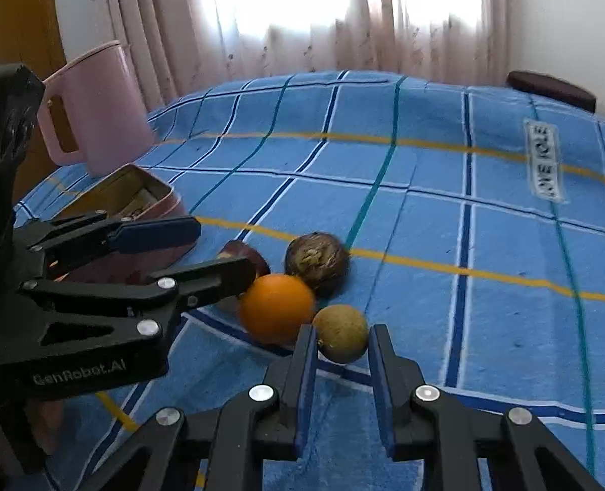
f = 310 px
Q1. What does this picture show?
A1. It shows black robotic grippers near a small group of round, fruit-like items on a blue striped cloth, with a pink pitcher in the background.

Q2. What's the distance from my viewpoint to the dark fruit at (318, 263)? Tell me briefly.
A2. About 16.7 centimetres.

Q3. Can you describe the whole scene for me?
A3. Black gripper jaws reach over a surface covered with a blue cloth striped in yellow, green, white and navy, where an orange fruit sits among a few brown, round items. A pink pitcher and a reddish container stand on the left. Behind them, light comes through pale patterned curtains.

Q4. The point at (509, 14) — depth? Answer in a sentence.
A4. That's 137.3 centimetres.

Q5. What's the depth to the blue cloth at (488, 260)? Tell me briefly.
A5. 16.5 centimetres from the camera.

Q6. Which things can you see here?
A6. Black grippers, an orange fruit, several brown round items, a pink pitcher, a reddish container, a blue striped cloth and curtains.

